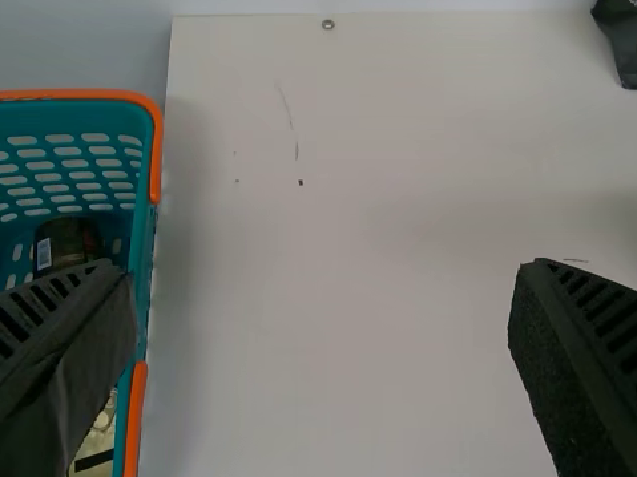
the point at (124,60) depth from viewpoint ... 62 cm
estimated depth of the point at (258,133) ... 51 cm
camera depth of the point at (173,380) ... 40 cm
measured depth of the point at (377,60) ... 55 cm
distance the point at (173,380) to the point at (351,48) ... 38 cm
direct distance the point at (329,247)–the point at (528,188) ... 20 cm
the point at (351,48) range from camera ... 56 cm
